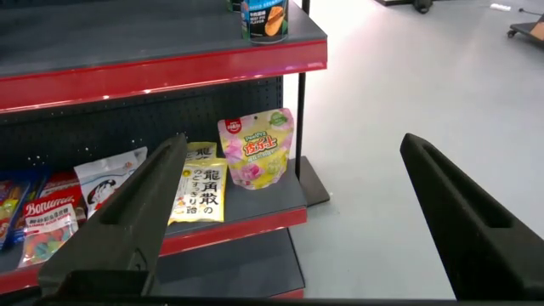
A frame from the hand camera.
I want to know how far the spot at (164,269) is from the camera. About 0.986 m
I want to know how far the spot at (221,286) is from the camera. About 0.961 m
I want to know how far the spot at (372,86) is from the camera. About 2.069 m
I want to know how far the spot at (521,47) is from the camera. About 2.550 m
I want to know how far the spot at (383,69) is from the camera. About 2.222 m
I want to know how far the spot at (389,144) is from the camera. About 1.674 m
